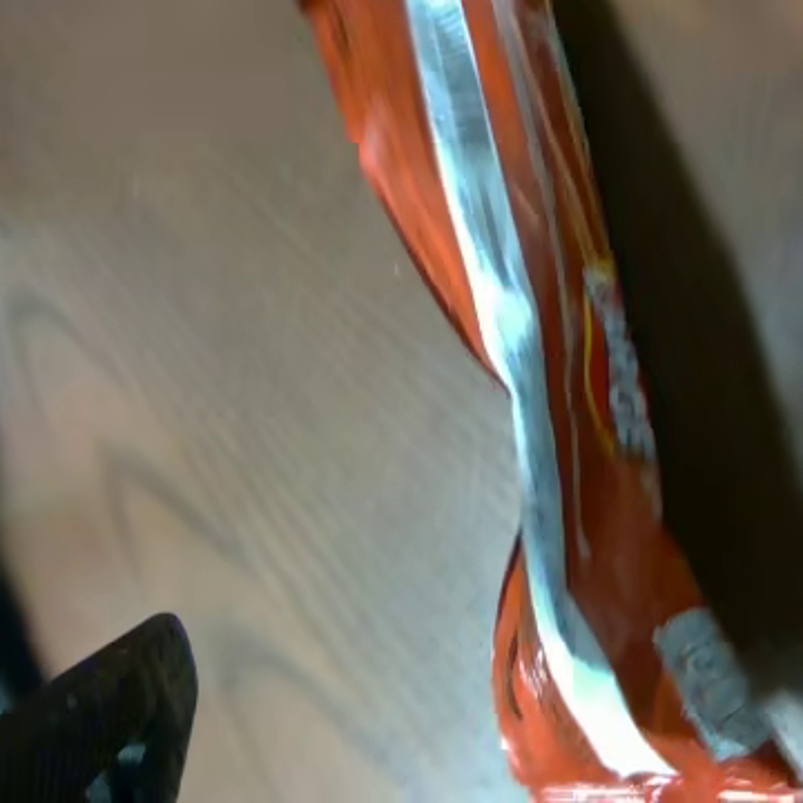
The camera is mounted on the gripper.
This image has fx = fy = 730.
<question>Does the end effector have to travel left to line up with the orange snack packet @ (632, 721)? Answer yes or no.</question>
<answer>No.</answer>
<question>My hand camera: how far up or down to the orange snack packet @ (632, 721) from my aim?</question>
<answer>Down 0.008 metres.</answer>
